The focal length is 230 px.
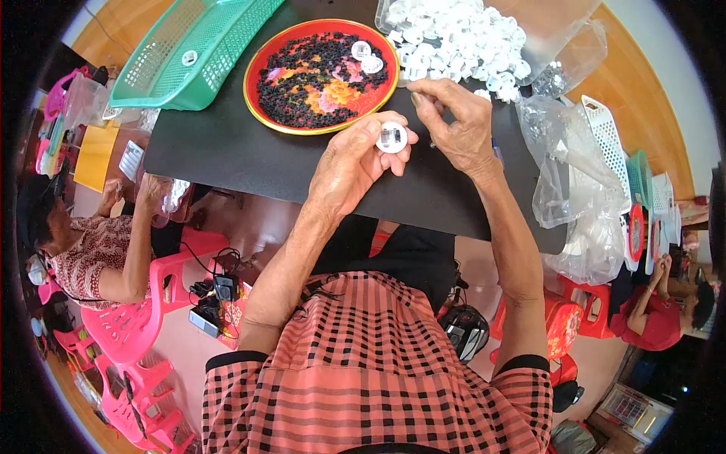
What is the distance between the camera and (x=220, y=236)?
3.344 feet

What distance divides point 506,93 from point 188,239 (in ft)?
4.412

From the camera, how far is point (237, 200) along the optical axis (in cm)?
99.0

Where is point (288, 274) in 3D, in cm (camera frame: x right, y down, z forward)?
(-10.5, 6.7, 27.6)

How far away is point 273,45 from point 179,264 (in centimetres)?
86.1

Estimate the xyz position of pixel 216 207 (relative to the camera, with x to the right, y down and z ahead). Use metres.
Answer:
(-0.801, -0.071, 1.008)

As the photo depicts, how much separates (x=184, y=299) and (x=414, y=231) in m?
1.006

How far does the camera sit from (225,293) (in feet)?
1.956

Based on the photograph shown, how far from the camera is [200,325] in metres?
0.596

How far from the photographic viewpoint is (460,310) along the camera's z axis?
0.730 metres

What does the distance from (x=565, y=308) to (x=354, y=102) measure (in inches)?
42.86

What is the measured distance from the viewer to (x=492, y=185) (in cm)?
24.2

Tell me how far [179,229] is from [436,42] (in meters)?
0.949

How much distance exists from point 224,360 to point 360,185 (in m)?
0.263

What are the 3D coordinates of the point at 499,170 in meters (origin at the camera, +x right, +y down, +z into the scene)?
(0.154, -0.060, 0.247)

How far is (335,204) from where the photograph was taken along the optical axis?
239 millimetres

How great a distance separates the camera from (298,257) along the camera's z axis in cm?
27.0

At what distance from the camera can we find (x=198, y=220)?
1004 millimetres
